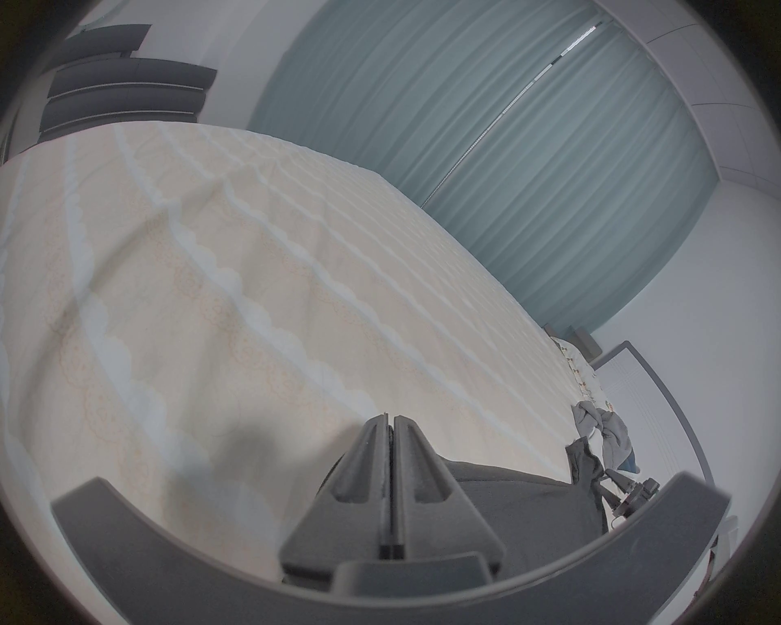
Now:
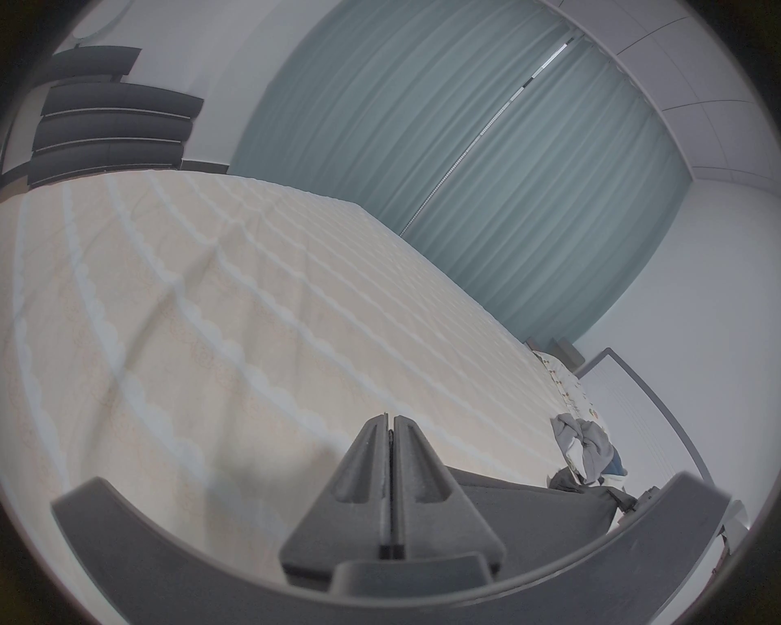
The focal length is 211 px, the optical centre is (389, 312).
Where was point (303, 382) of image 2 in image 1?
[315, 327]
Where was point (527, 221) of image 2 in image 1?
[553, 201]
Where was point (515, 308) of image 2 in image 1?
[534, 290]
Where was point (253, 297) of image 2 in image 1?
[261, 230]
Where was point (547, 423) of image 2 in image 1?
[568, 410]
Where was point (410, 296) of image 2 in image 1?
[435, 260]
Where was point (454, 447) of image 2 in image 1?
[489, 423]
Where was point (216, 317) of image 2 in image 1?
[214, 245]
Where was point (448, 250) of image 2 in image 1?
[470, 226]
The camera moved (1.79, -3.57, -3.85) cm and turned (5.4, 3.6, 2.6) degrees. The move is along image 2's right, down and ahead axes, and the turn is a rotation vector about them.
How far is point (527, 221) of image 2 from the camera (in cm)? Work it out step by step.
Same point in image 1: (553, 201)
Lens distortion: too large to triangulate
Depth by eye ≈ 120.0 cm
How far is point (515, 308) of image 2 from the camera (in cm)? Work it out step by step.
Same point in image 1: (534, 290)
Lens distortion: too large to triangulate
Depth by eye ≈ 147.2 cm
